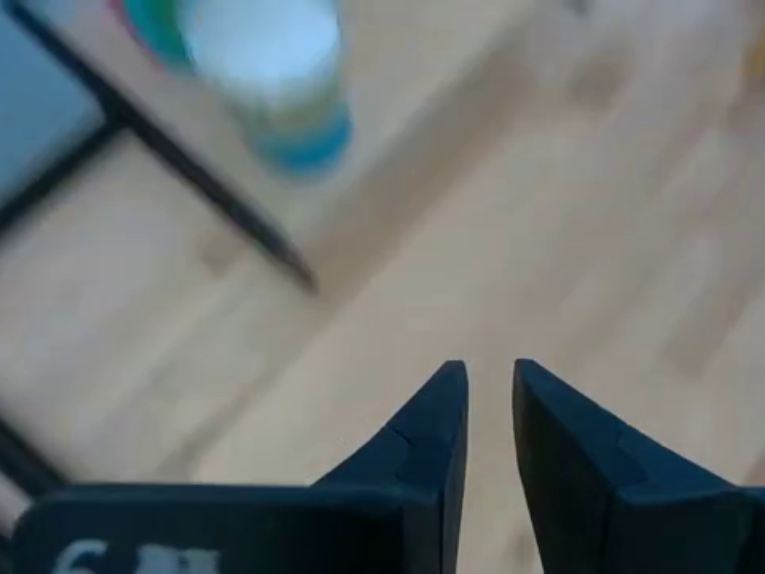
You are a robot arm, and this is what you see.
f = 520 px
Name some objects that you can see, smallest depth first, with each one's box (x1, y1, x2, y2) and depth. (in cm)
white plastic container: [182, 0, 351, 172], 22.2 cm
black metal frame: [5, 0, 316, 290], 44.3 cm

